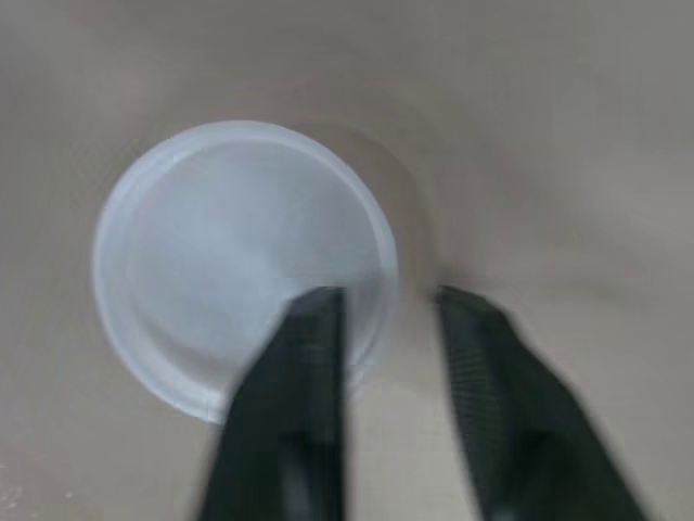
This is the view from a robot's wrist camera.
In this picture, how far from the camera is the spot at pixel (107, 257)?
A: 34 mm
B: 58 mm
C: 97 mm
C
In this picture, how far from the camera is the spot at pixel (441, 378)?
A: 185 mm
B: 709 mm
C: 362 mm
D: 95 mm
D
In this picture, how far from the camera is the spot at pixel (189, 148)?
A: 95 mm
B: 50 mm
A
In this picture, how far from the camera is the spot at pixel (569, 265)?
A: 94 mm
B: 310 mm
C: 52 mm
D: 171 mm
A
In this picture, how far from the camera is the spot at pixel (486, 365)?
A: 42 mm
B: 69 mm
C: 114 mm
B
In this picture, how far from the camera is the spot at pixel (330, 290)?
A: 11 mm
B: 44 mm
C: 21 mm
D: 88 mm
D
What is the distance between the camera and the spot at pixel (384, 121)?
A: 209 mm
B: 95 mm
B
